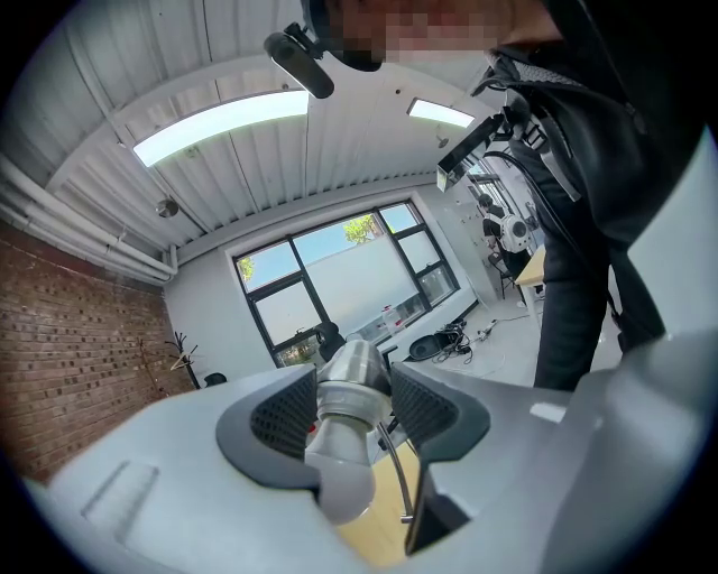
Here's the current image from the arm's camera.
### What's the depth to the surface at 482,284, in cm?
About 264.3 cm.

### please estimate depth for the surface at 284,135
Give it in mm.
Somewhere near 1246 mm.

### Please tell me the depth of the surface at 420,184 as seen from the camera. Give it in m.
Somewhere near 3.068 m.

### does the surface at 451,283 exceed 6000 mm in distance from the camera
no

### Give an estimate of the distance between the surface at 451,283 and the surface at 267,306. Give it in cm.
Straight line: 344.6 cm.

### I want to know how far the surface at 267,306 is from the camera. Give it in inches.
Depth: 89.8 in.

